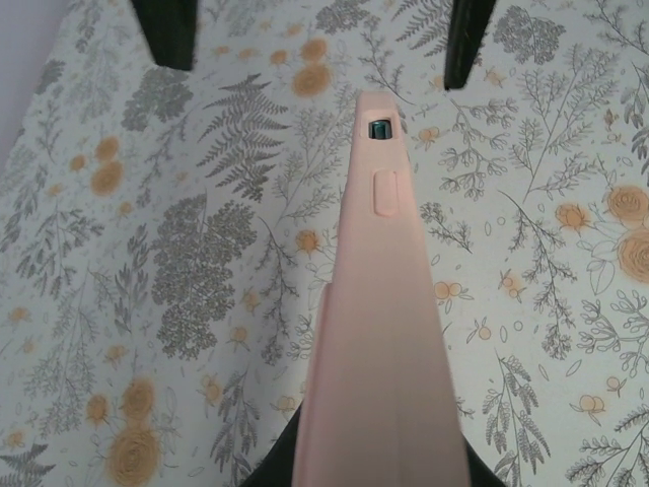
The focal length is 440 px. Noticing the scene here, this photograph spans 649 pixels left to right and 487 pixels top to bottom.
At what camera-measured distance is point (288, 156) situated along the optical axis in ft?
1.345

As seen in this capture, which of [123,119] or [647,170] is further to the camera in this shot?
[123,119]

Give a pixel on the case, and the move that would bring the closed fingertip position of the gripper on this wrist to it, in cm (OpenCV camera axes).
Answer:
(386, 335), offset (-0.2, -2.2, -3.6)

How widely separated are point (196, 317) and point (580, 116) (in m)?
0.351

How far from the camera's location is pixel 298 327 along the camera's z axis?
34.2 cm

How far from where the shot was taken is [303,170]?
1.305ft

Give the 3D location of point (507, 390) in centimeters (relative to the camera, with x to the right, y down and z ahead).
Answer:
(11.9, 9.5, 27.5)

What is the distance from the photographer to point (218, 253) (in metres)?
0.395

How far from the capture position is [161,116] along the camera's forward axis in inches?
19.34

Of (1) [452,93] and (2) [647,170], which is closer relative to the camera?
(2) [647,170]

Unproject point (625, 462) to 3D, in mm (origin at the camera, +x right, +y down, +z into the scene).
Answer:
(174, 127, 239)

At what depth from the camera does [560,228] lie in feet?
0.988

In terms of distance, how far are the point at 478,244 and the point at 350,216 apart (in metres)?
0.264

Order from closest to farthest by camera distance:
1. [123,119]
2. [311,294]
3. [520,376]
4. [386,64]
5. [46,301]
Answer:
[520,376] < [311,294] < [386,64] < [46,301] < [123,119]

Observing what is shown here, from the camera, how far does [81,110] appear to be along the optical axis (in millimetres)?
542

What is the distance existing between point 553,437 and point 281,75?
39.7cm

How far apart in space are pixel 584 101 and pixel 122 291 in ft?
1.406

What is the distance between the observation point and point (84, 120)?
21.00 inches
